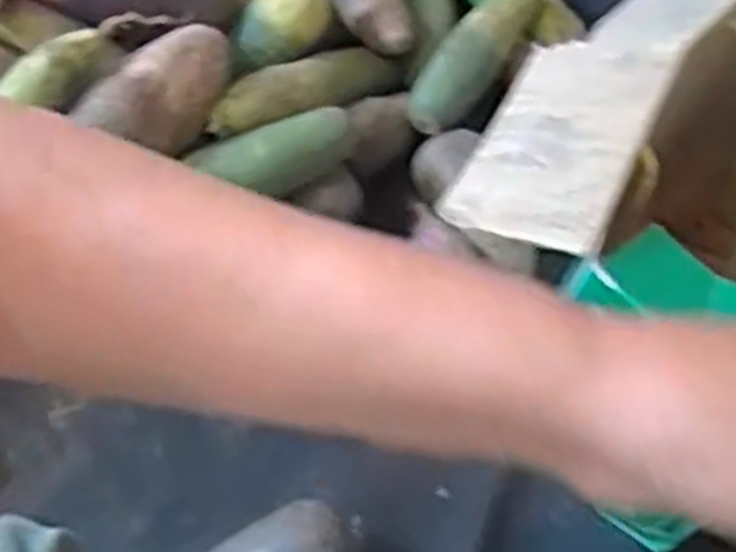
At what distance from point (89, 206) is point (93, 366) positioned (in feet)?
0.149

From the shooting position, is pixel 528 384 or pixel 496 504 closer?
pixel 528 384

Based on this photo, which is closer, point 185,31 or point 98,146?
point 98,146

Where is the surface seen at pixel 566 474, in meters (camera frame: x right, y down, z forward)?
(0.052, 0.052, 0.284)

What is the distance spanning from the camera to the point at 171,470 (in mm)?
776

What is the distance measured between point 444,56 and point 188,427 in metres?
0.376

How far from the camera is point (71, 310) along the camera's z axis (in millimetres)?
270

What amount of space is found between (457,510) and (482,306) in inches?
20.52

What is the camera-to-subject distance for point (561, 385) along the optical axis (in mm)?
263

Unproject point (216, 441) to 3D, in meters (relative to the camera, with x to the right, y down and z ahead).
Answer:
(-0.113, 0.123, 0.781)

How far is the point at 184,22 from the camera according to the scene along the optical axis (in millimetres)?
812

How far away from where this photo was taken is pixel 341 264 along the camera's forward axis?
0.907 ft

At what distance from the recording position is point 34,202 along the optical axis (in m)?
0.269

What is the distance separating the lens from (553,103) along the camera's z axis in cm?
65.8

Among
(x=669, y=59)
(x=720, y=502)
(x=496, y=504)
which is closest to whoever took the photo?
(x=720, y=502)

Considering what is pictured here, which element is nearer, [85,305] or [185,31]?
[85,305]

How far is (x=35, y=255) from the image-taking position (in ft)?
0.873

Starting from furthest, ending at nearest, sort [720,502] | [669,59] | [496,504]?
1. [496,504]
2. [669,59]
3. [720,502]

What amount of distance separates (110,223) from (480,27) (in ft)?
2.218

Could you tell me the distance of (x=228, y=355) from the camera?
10.97 inches

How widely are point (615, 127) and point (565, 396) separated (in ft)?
1.284

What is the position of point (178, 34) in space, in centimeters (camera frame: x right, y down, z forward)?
(-14.6, -18.7, 79.6)

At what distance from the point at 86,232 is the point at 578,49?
48.9 centimetres
